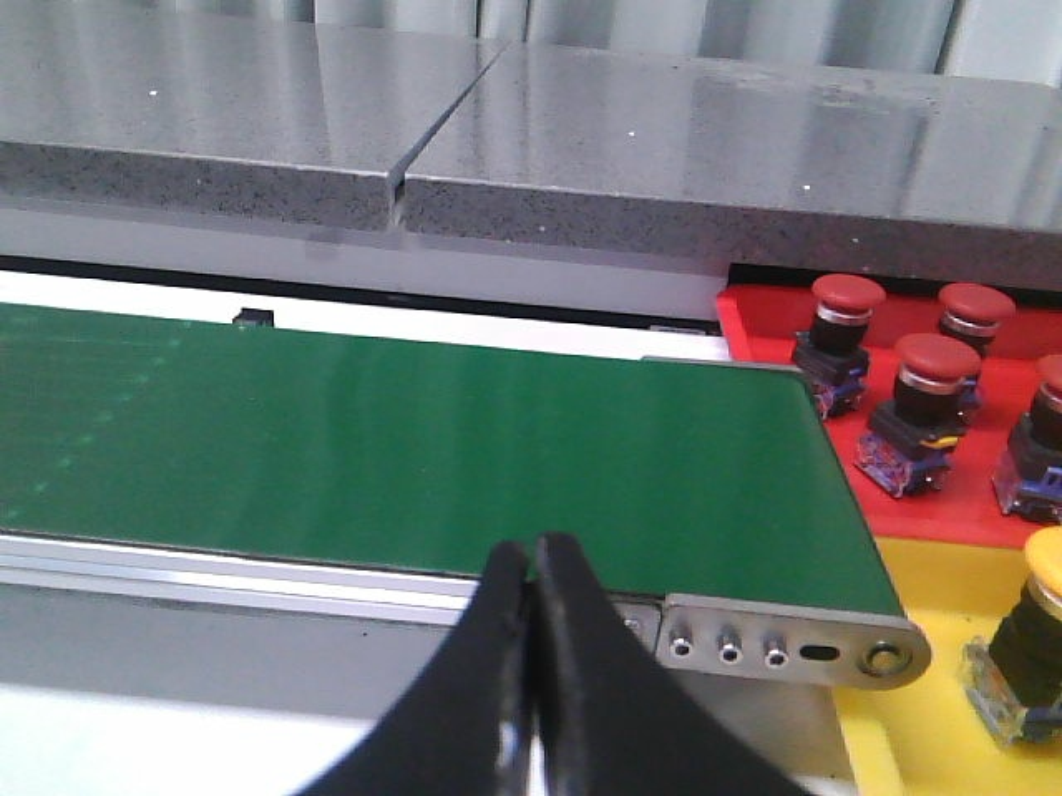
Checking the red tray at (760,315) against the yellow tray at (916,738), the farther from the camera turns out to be the red tray.
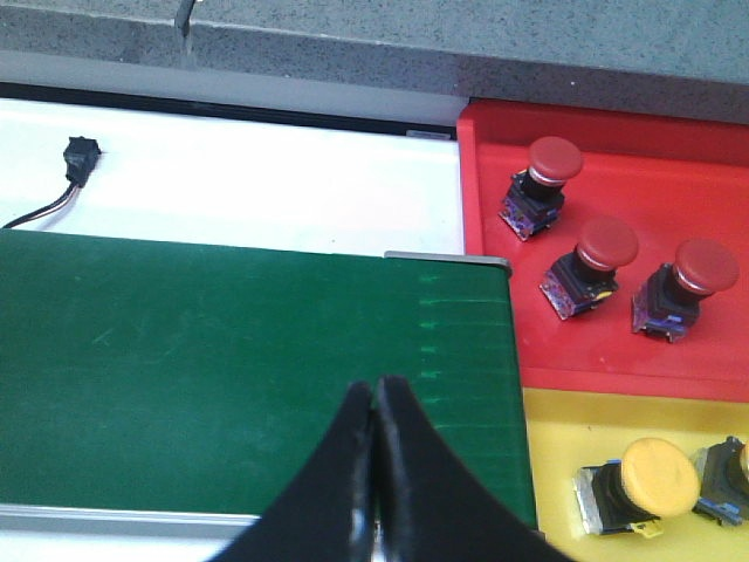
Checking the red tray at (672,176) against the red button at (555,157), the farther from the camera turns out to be the red tray.
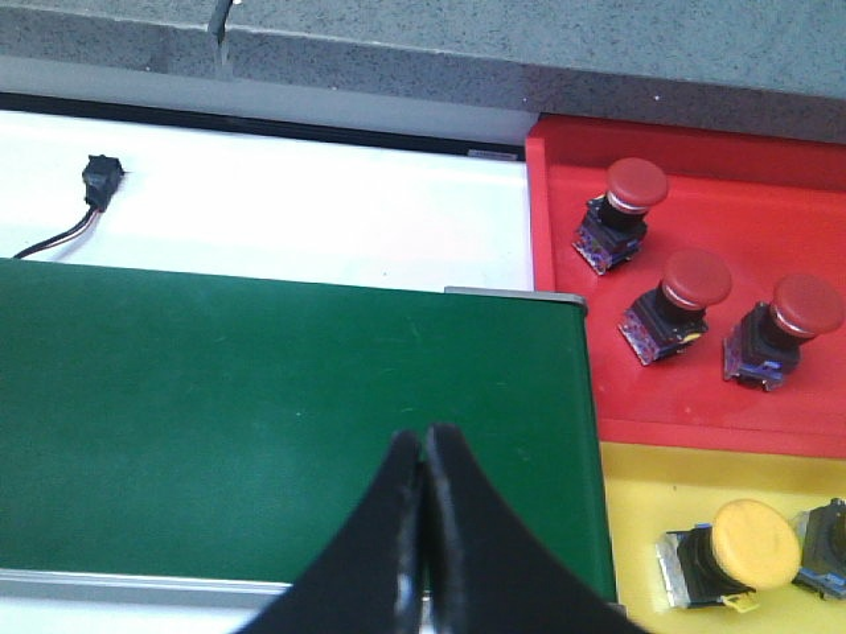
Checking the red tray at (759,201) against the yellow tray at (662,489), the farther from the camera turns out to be the red tray.
